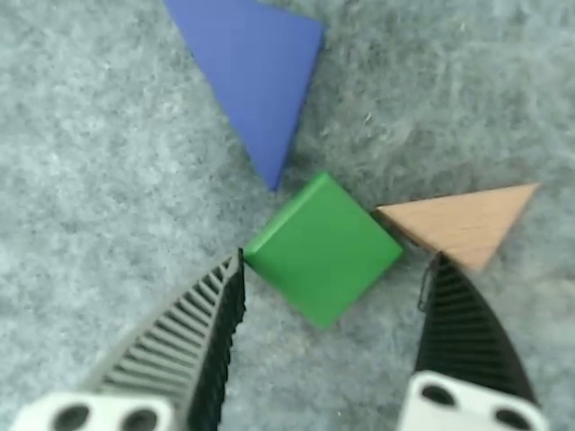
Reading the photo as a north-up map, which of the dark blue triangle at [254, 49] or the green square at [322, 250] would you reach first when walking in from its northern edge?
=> the dark blue triangle
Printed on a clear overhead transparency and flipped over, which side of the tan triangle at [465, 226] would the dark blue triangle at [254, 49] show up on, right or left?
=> right
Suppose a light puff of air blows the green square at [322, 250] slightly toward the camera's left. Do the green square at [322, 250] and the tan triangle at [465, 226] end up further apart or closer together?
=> further apart
